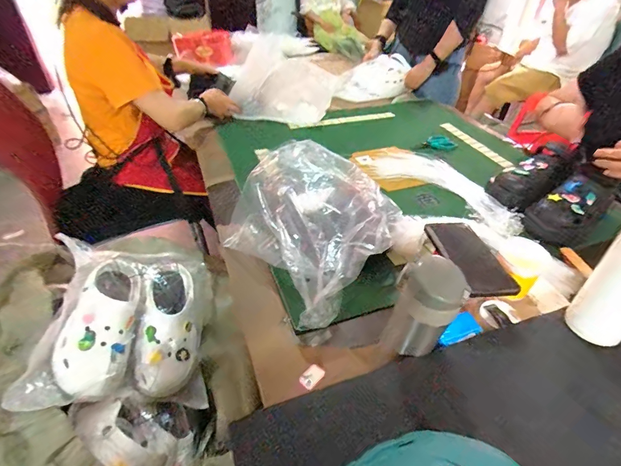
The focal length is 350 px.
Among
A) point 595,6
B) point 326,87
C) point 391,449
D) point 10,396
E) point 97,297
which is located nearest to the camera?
point 391,449

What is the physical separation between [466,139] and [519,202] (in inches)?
16.26

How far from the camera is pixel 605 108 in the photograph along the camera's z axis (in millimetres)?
958

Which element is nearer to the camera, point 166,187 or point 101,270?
point 101,270

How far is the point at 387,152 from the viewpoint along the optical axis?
1039mm

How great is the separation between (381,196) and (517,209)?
1.312ft

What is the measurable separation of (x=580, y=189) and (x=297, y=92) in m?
0.965

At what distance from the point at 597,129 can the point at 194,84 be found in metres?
1.312

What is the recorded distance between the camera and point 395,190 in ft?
2.892

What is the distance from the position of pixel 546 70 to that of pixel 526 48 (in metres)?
0.347

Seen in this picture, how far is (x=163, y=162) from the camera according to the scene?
1.075m

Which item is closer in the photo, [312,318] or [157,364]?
[312,318]

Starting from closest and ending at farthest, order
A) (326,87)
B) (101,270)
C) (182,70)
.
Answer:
(101,270), (182,70), (326,87)

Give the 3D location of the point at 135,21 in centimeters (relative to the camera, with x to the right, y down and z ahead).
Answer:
(-100.1, -120.7, 201.4)

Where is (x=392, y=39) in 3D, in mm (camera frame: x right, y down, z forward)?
(372, -875, 1594)

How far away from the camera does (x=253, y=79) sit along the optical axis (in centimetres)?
115.0

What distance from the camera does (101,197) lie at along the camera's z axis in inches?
41.89

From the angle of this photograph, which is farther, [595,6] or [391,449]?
[595,6]

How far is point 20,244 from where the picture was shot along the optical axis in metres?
1.546

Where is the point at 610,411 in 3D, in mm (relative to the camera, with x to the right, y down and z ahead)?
(336, 200, 394)

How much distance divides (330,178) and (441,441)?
1.576ft

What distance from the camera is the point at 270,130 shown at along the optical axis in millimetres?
1115

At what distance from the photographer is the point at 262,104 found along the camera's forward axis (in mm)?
1230
